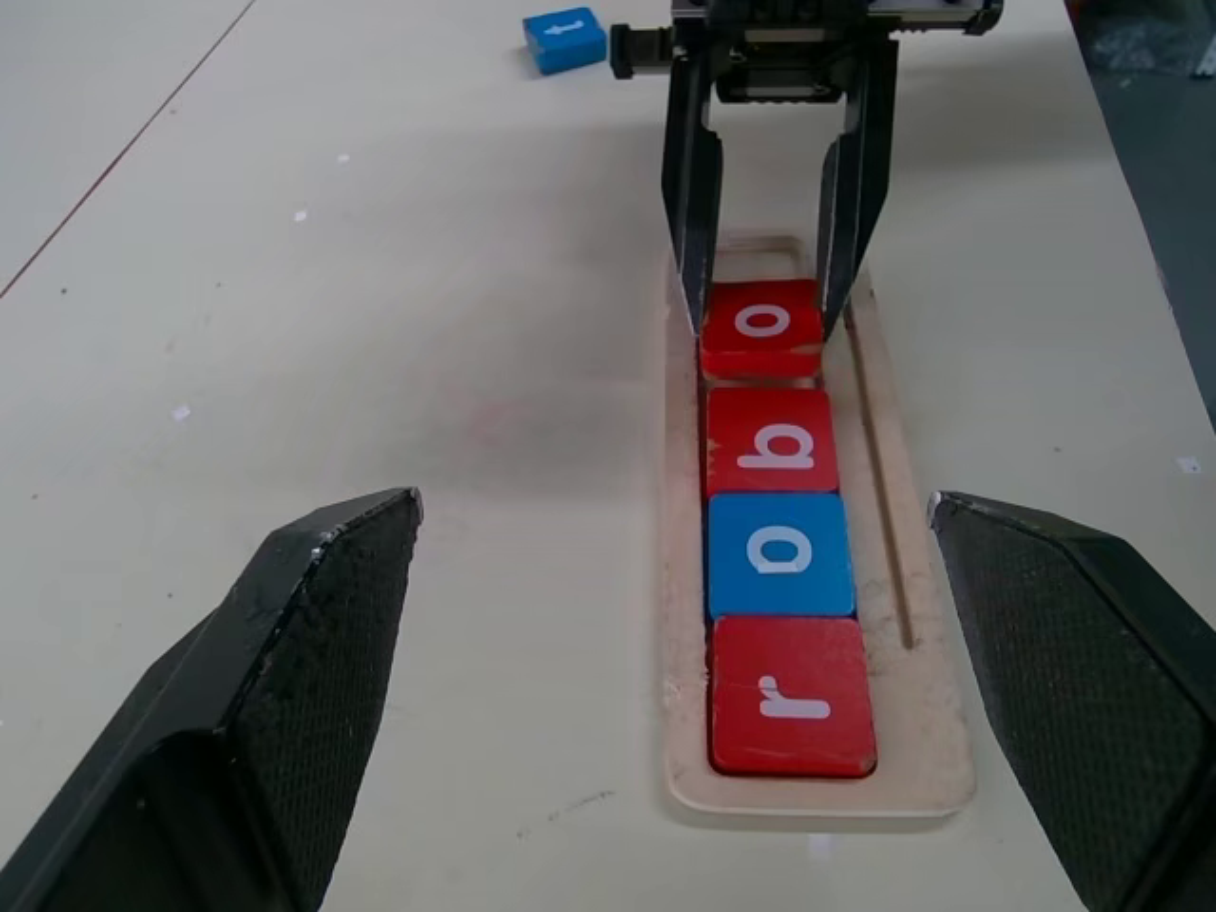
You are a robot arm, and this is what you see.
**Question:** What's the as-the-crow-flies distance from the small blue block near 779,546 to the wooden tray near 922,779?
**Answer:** 2.1 in.

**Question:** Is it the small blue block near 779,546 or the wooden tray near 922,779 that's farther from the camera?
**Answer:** The small blue block.

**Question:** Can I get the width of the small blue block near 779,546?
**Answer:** 1.2 in.

